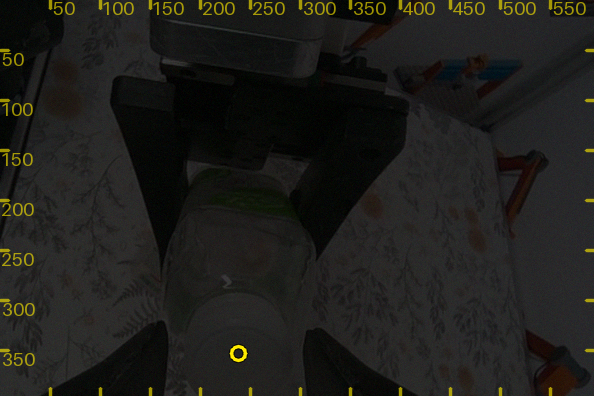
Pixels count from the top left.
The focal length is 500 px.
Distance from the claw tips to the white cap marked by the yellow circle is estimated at 0.7 cm.
